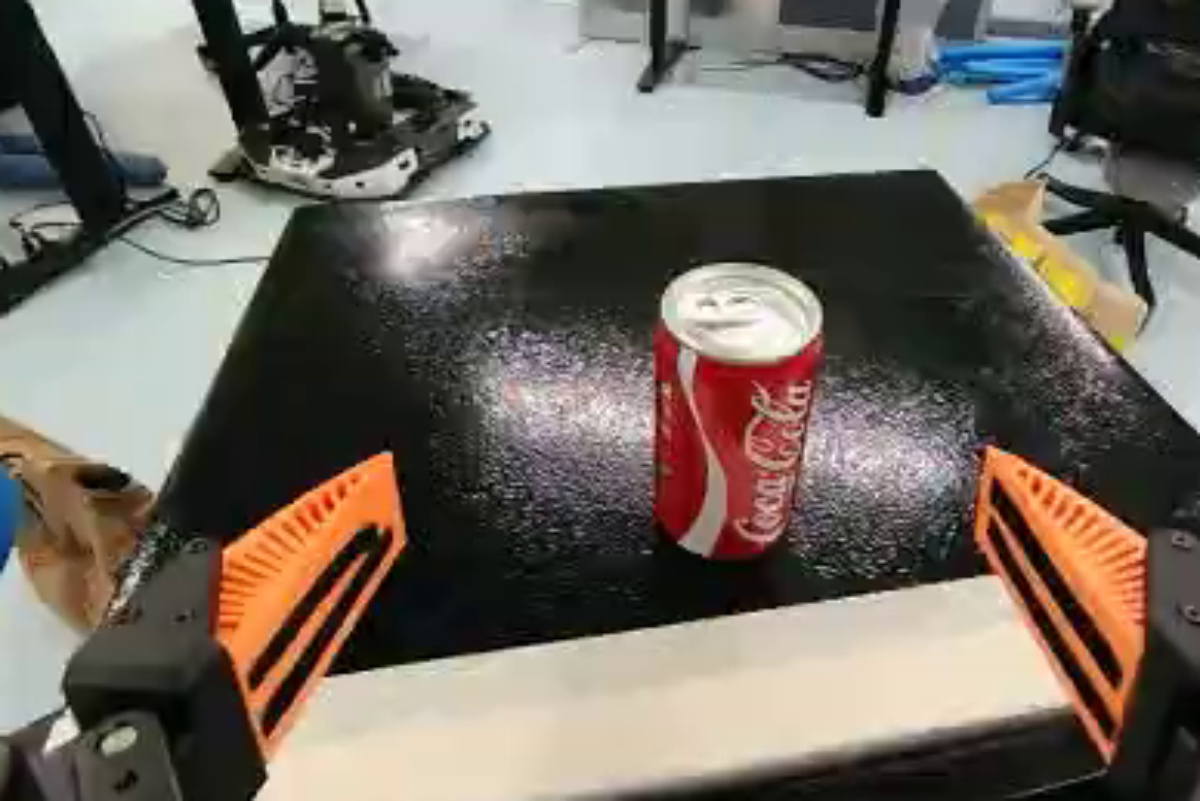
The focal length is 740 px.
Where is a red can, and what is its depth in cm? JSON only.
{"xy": [737, 344], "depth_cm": 23.2}
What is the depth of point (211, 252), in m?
1.85
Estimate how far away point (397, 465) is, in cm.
32.2
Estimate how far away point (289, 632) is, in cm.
13.5
